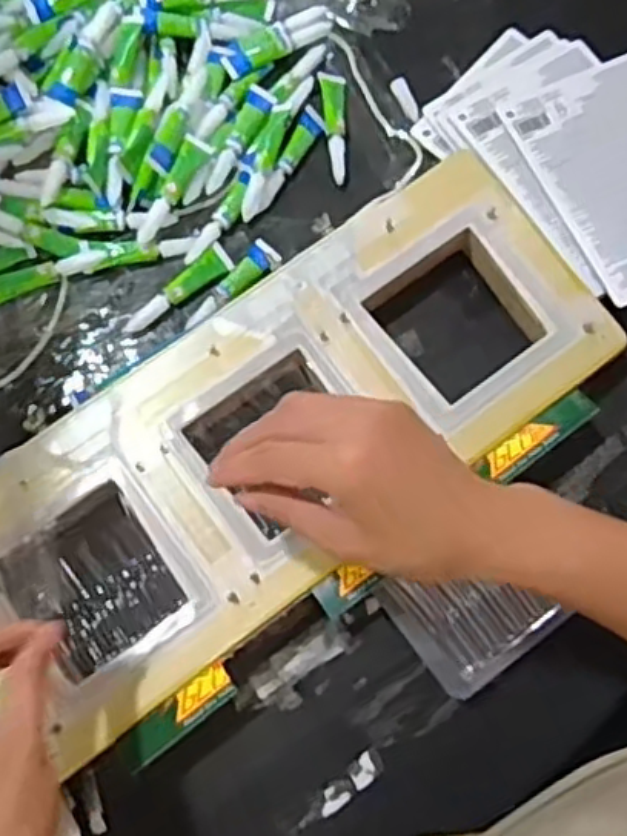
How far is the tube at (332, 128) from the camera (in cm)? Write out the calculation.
Endpoints: (324, 71), (342, 185)
True size ≈ 8.0 cm
Size in the image = √((342 − 324)² + (185 − 71)²) = 115 px
Focal length ≈ 890 px
Distance = focal length × true size / size in the image = 890 × 8.0 / 115 = 61.9 cm
